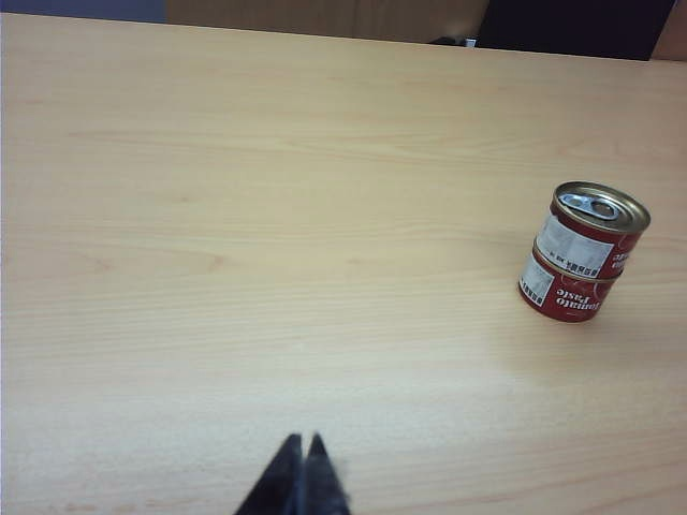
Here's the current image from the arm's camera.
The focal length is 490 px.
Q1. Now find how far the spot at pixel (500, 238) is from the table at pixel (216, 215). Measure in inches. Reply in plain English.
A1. I'd say 8.8 inches.

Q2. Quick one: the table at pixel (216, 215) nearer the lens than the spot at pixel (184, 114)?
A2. Yes

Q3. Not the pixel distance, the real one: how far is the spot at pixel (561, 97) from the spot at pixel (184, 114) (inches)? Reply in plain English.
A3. Close to 20.6 inches.

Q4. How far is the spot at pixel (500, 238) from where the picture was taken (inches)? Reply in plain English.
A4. Depth: 15.3 inches.

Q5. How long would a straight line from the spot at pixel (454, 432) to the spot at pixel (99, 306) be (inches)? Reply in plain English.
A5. Estimated: 8.3 inches.

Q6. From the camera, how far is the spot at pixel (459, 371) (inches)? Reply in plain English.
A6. Somewhere near 10.8 inches.

